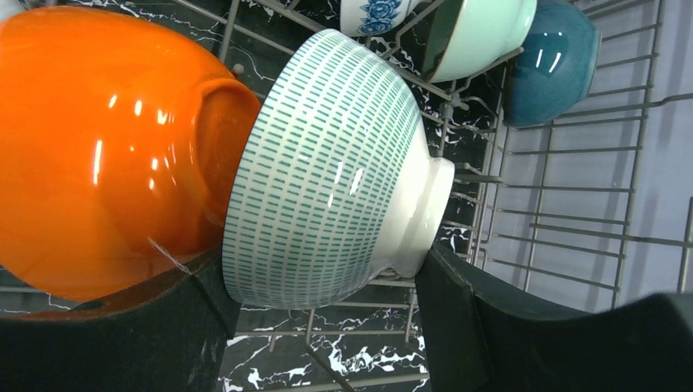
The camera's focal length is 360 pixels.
**Question:** Pixel column 657, row 184 to the orange bowl @ column 97, row 146, how far? Answer in cm. No need to be exact. Tell me briefly.
**Answer:** About 39 centimetres, straight-line.

**Question:** When you look at this picture and think about how far things are from the camera, which would you say is nearer, pixel column 142, row 353 or the orange bowl @ column 97, row 146? Tell me briefly.
**Answer:** Pixel column 142, row 353, I think.

**Question:** How much farther than pixel column 304, row 119 is pixel column 525, row 221 from the camera? Answer in cm. No need to be exact. Tell me briefly.
**Answer:** by 29 centimetres

**Question:** Is pixel column 195, row 76 or pixel column 443, row 107 the nearer one? Answer in a sentence.
**Answer:** Pixel column 195, row 76 is closest.

**Question:** Work out how far pixel column 550, row 304 is from the camera's viewpoint. Answer in cm. No need to be exact. Tell me briefly.
**Answer:** Maybe 8 centimetres.

**Question:** Need depth of pixel column 657, row 184 from the camera. Answer in cm. No need to be exact. Answer in a sentence.
**Answer:** It's about 30 centimetres away.

**Question:** Estimate, in the real 3D scene, the distance from pixel column 525, row 221 to pixel column 443, row 107. Answer in cm. No need to be exact. Tell me briefly.
**Answer:** Straight line: 16 centimetres.

